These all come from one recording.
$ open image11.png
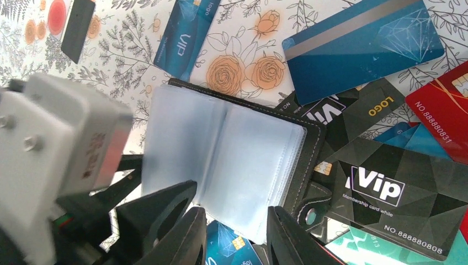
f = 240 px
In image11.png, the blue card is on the right.
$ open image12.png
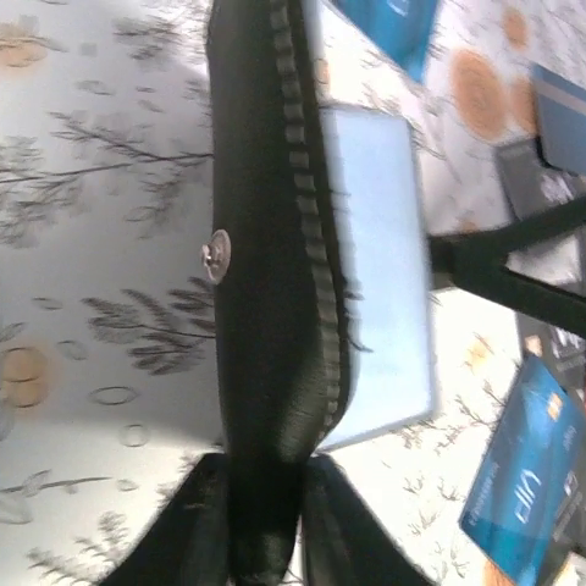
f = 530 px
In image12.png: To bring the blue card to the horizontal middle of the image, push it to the left.
